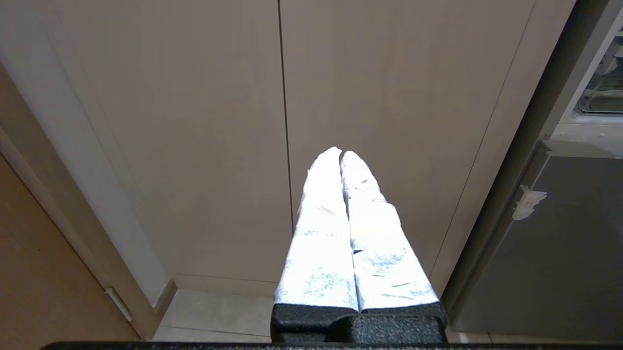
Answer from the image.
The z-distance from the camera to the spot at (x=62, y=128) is seventy-one centimetres.
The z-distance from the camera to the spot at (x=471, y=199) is eighty-three centimetres.
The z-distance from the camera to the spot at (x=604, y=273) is eighty-three centimetres.
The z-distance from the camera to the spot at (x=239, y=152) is eighty-one centimetres.
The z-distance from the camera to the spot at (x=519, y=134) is seventy-two centimetres.
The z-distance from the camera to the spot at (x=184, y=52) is sixty-five centimetres.
